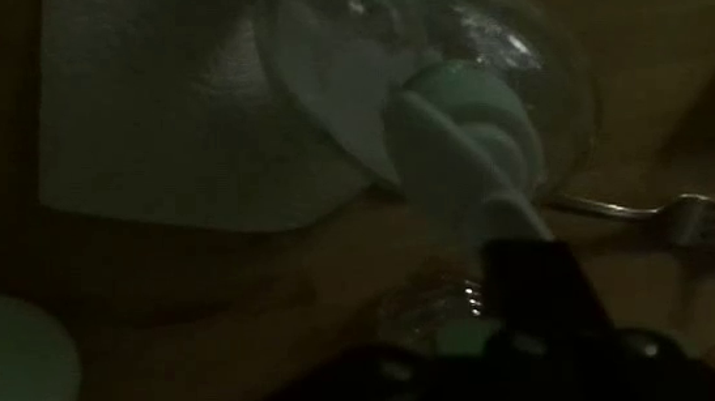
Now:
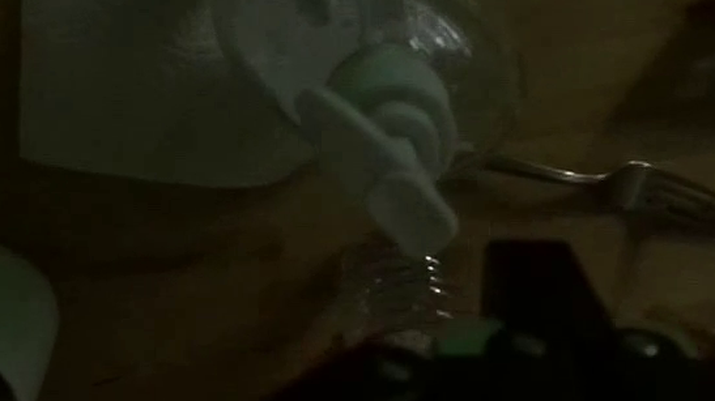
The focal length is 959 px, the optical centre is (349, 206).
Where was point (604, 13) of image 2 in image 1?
[654, 38]
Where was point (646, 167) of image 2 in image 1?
[701, 200]
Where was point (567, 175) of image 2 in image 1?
[617, 210]
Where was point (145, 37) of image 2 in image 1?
[171, 73]
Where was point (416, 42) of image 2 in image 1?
[484, 60]
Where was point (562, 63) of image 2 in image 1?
[611, 91]
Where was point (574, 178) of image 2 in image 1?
[624, 213]
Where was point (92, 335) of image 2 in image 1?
[115, 391]
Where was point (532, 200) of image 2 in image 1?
[580, 237]
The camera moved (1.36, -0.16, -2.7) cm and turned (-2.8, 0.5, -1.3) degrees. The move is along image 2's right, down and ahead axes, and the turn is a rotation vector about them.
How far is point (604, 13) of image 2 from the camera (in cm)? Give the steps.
Same point in image 1: (654, 38)
Lens distortion: small
Corrected for the turn = (654, 38) rotated by (2.8, -0.5, 1.3) degrees = (652, -3)
Shift in x = 652 − 604 = 48 px
Pixels from centre = 652 − 349 = 303 px
Depth = (focal length × move right − pixels from centre × move ahead) ÷ shift = (959 × 1.36 − 303 × (-2.7)) ÷ 48 = (1304.24 − (-818.1)) ÷ 48 = 2122.34 ÷ 48 = 44.2 cm
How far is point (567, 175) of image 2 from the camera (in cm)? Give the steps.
Same point in image 1: (617, 210)
Lens distortion: small
Corrected for the turn = (617, 210) rotated by (2.8, -0.5, 1.3) degrees = (609, 169)
Shift in x = 609 − 567 = 42 px
Pixels from centre = 609 − 349 = 260 px
Depth = (focal length × move right − pixels from centre × move ahead) ÷ shift = (959 × 1.36 − 260 × (-2.7)) ÷ 42 = (1304.24 − (-702)) ÷ 42 = 2006.24 ÷ 42 = 47.8 cm
